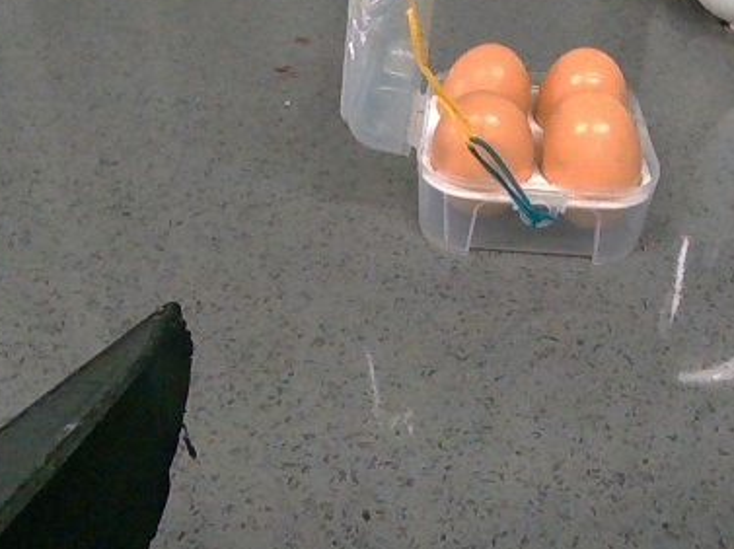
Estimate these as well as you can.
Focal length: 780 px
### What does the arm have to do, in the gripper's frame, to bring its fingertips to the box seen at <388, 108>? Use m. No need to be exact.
0.03 m left, 0.06 m down, 0.20 m forward.

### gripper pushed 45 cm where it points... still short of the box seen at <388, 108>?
no

